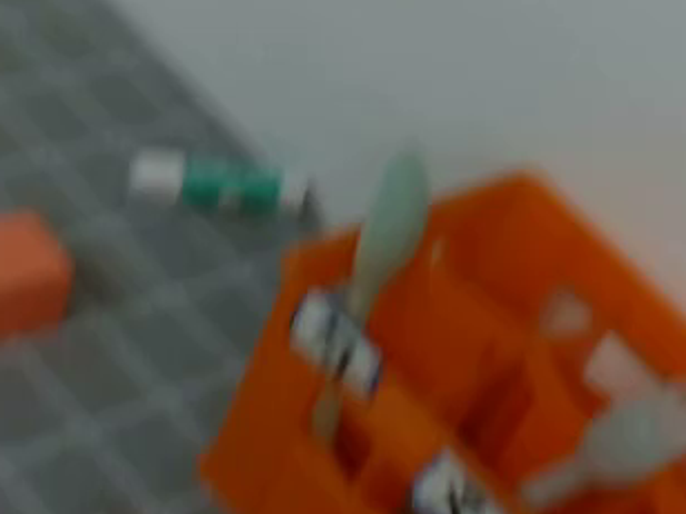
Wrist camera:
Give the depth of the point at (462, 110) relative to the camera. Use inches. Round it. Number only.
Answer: 24
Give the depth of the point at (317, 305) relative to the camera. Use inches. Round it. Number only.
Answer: 18
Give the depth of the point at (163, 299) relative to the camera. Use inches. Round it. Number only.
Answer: 23
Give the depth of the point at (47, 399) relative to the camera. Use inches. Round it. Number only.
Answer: 21
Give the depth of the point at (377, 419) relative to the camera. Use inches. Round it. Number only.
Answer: 18
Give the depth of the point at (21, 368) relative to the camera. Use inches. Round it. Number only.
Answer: 21
